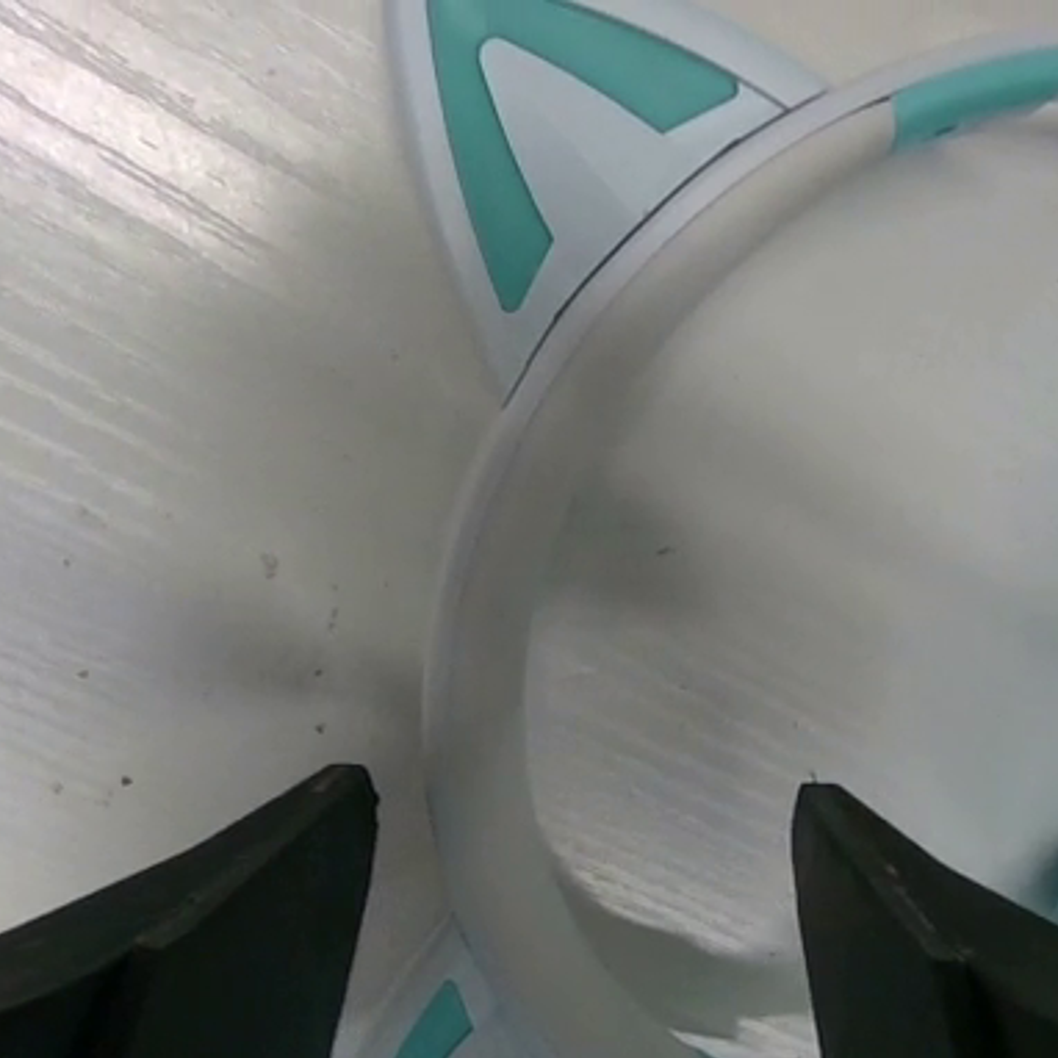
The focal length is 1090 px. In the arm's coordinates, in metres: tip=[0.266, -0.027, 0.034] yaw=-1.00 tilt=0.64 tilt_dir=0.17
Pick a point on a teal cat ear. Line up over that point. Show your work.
Teal cat ear: at (560, 117)
Spot straight below the gripper: (540, 736)
Offset right in the picture ≈ -0.002 m
Offset up in the picture ≈ 0.083 m
Picture right, in the arm's axes = (cos(yaw), sin(yaw)) = (cos(-1.00), sin(-1.00)) = (0.540, -0.841)
Picture up, in the arm's axes = (-sin(yaw), cos(yaw)) = (0.841, 0.540)
Move = offset right × picture right + offset up × picture up = -0.002 × (0.540, -0.841) + 0.083 × (0.841, 0.540) = (0.069, 0.047) m
Target = tip + move = (0.266, -0.027) + (0.069, 0.047) = (0.335, 0.020) m
Distance to move = √(0.069² + 0.047²) = 0.083 m
Lined up before moving (within 0.02 m)? 0.083 ≥ 0.02, so no
